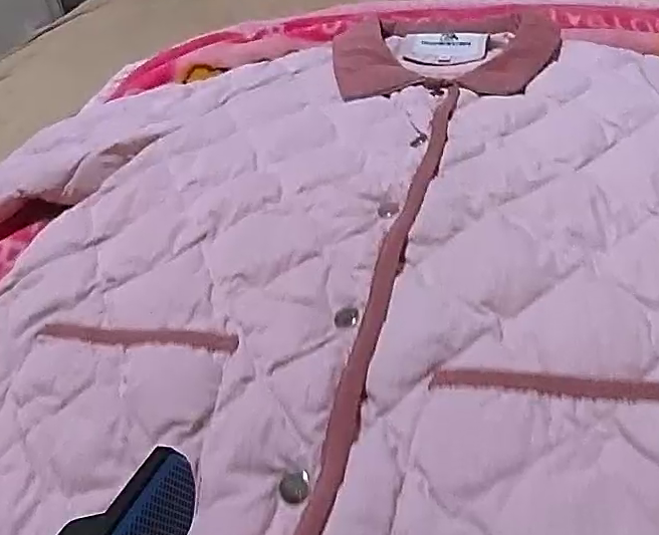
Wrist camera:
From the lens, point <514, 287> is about 30.8 centimetres away.
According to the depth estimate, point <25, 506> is 26.1 centimetres from the camera.
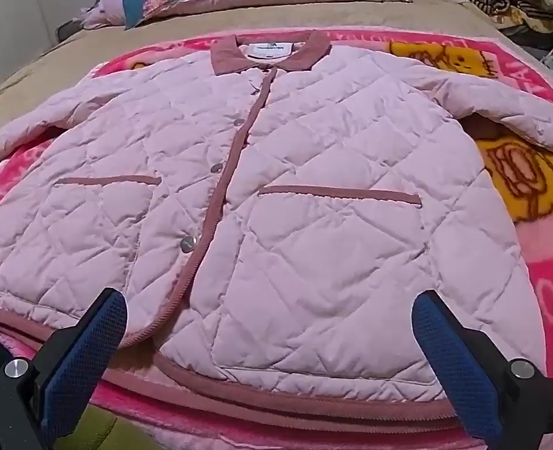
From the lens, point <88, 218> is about 30.7 centimetres away.
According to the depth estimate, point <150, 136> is 41.4 centimetres from the camera.
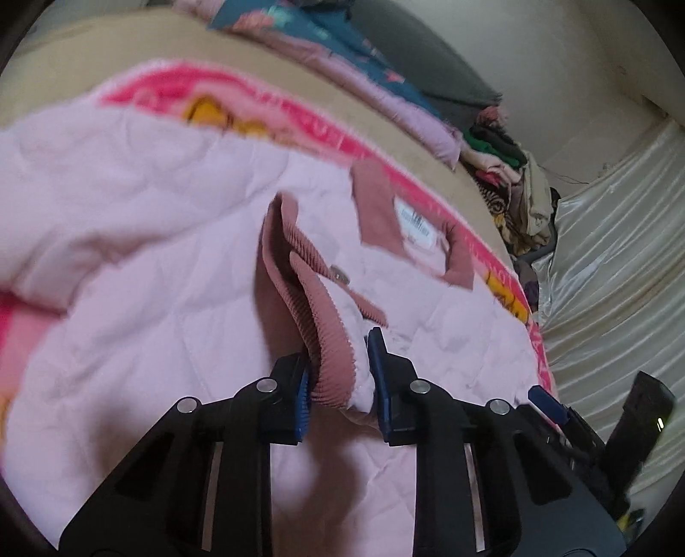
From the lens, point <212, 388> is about 10.3 centimetres away.
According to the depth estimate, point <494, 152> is 132.4 centimetres from the camera.
